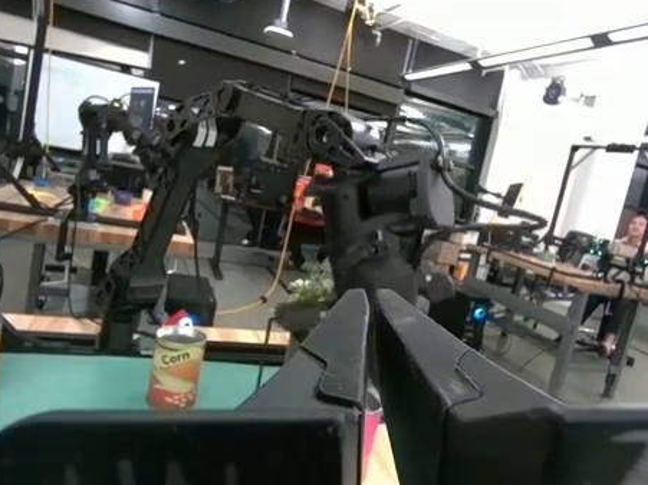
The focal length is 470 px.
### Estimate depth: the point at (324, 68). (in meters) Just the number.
4.61

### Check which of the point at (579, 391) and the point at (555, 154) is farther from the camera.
point at (555, 154)

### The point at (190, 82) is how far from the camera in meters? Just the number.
4.27

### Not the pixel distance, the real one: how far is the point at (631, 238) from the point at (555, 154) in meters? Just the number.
1.60

